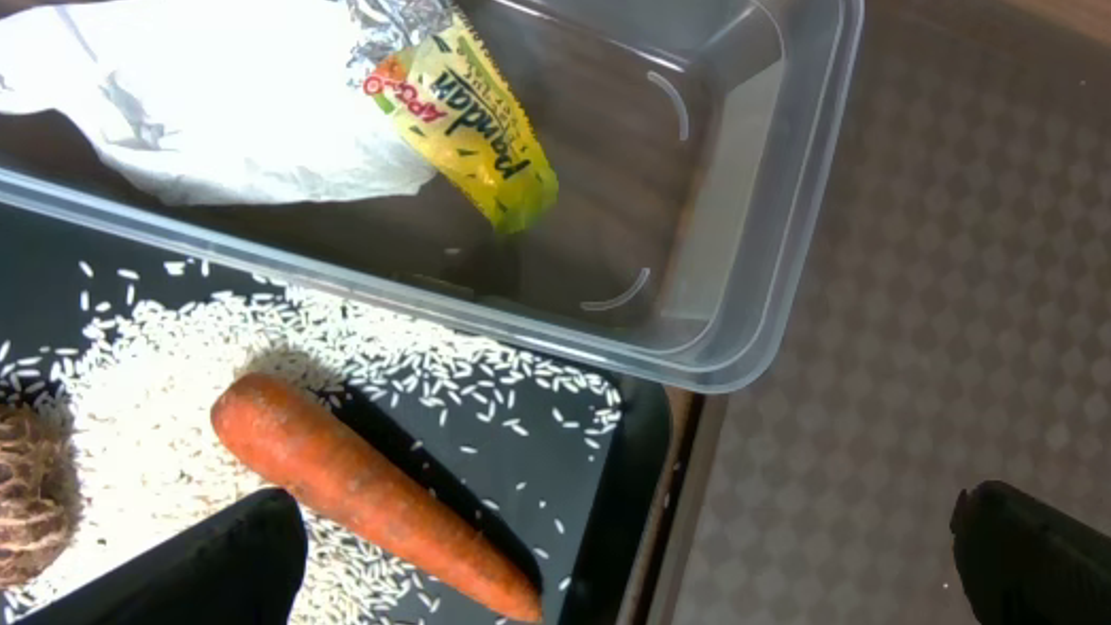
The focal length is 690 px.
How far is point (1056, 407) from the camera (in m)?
0.318
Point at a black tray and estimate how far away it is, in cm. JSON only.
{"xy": [15, 251], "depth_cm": 22.9}
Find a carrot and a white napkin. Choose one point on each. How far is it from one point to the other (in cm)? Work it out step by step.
Carrot: pixel (298, 447), depth ≈ 22.0 cm
White napkin: pixel (194, 75), depth ≈ 23.2 cm
Gap across the image ≈ 13.0 cm
Depth gap = 23.2 − 22.0 = 1.2 cm
Distance = √(gap across the image² + depth gap²) = √(13.0² + 1.2²) = 13.1 cm
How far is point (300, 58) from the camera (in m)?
0.237
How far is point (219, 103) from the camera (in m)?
0.233
